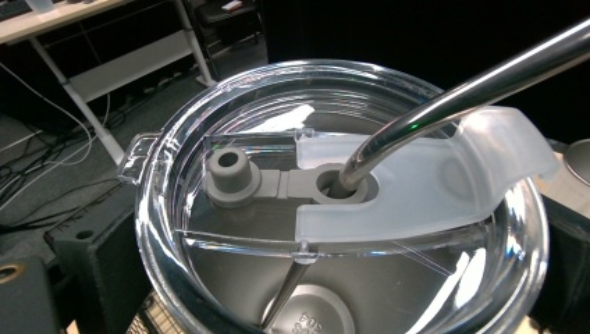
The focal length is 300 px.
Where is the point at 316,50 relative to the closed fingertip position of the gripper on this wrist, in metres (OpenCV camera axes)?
(0.092, -0.560, 1.318)

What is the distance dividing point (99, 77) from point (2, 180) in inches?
31.06

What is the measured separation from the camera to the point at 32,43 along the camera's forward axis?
144.4cm

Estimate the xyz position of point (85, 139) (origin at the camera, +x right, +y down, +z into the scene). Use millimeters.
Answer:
(-1305, -171, 1866)

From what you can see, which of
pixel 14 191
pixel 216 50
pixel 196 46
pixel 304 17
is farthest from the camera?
pixel 216 50

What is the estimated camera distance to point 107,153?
1726 millimetres

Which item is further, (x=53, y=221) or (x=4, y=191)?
(x=4, y=191)

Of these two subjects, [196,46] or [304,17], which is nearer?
[304,17]

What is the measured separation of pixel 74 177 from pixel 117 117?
55.8cm

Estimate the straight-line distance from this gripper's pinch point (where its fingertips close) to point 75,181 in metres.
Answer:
1.891

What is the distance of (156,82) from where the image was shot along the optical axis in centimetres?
226.8

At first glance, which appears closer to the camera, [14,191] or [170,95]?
[14,191]

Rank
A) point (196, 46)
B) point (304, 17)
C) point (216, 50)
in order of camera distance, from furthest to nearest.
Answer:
point (216, 50), point (196, 46), point (304, 17)

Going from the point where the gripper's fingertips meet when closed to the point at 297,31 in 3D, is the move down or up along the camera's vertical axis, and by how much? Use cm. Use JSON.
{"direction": "up", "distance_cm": 66.8}

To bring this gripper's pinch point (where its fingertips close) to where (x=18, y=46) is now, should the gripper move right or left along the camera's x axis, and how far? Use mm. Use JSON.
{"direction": "left", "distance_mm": 1399}

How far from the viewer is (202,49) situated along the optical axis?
2.068 m

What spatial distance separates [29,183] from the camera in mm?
1643

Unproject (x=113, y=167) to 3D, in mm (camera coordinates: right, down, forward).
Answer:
(-985, 2, 1628)

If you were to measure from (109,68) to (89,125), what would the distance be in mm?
391

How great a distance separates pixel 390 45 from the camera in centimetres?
101.5

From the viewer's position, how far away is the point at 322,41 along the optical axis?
1.357 m

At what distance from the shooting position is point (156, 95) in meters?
2.178

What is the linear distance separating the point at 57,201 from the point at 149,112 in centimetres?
77.7

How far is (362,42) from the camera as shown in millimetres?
1132

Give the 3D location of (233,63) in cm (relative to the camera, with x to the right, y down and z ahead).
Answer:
(-48.2, -80.7, 234.0)

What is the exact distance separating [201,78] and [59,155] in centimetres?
101.0

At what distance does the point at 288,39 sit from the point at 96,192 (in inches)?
48.53
